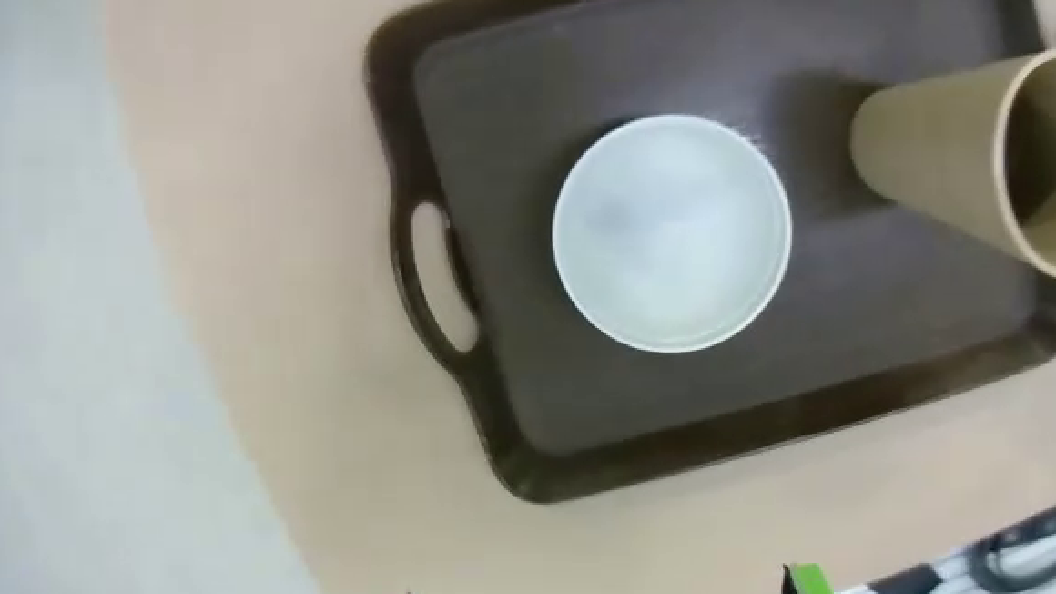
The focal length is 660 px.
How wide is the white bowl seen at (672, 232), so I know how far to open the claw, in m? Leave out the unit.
0.13
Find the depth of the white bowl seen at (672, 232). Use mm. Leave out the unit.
341
